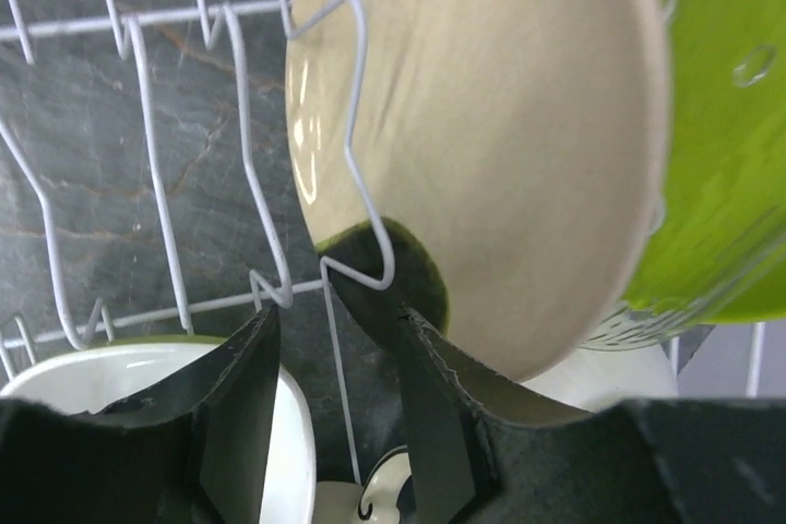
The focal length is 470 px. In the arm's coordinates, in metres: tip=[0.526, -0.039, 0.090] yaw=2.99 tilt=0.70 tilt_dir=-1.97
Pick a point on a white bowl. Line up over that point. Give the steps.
White bowl: at (83, 379)
Where the gripper would land: (305, 265)
Error right in the image ≈ -0.087 m
Error up in the image ≈ -0.028 m
Image right, in the arm's axes = (cos(yaw), sin(yaw)) = (cos(2.99), sin(2.99)) = (-0.989, 0.151)
Image up, in the arm's axes = (-sin(yaw), cos(yaw)) = (-0.151, -0.989)
Move = error right · image right + error up · image up = -0.087 · (-0.989, 0.151) + (-0.028) · (-0.151, -0.989) = (0.090, 0.015) m
Target = tip + move = (0.526, -0.039) + (0.090, 0.015) = (0.616, -0.024) m
Length of the move = √(0.090² + 0.015²) = 0.091 m
Lined up already (within 0.02 m)? 0.091 ≥ 0.02, so no
